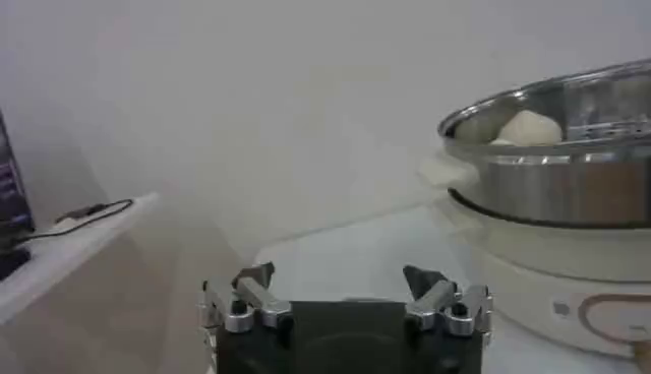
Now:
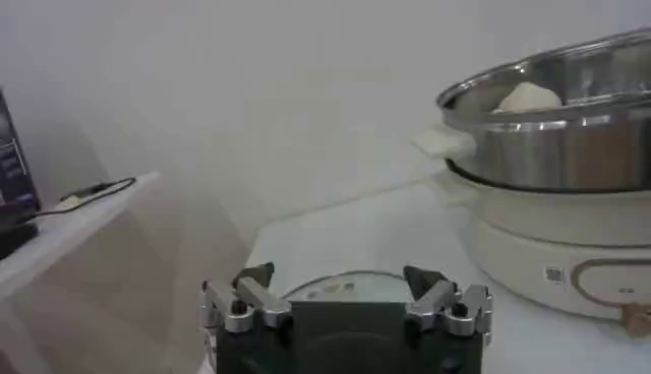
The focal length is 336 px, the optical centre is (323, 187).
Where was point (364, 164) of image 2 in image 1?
[364, 186]
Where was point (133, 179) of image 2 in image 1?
[131, 201]
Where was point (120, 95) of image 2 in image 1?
[121, 116]
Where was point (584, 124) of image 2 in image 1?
[588, 160]
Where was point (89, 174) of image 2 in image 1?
[87, 194]
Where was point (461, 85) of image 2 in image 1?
[462, 113]
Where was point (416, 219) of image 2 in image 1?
[417, 243]
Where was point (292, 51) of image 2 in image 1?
[293, 75]
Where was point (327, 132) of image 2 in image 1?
[327, 155]
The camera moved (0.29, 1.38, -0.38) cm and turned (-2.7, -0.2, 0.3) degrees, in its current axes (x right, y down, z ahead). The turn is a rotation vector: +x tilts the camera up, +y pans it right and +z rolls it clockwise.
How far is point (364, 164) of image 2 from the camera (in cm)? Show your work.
In image 1: (364, 186)
Lens distortion: small
Without the rotation = (364, 186) rotated by (2.7, 0.2, -0.3) degrees = (365, 170)
Parallax in y = 170 − 164 = 6 px, too small to triangulate
Depth by eye ≈ 72.4 cm
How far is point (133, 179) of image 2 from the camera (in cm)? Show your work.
In image 1: (131, 201)
Lens distortion: small
Without the rotation = (131, 201) rotated by (2.7, 0.2, -0.3) degrees = (133, 186)
Parallax in y = 186 − 179 = 7 px, too small to triangulate
Depth by eye ≈ 63.6 cm
